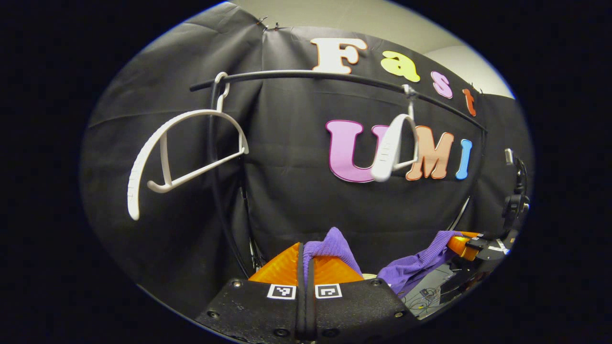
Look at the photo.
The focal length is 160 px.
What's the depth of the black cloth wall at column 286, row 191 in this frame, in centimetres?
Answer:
Approximately 60.9 cm.
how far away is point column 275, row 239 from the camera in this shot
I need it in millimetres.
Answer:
Approximately 646 mm.
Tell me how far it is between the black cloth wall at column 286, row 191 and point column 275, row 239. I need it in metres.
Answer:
Approximately 0.275 m.
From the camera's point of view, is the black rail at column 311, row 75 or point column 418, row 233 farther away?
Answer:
Point column 418, row 233.
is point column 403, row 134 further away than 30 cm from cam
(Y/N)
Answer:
Y.
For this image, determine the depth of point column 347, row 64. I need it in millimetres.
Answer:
Approximately 493 mm.
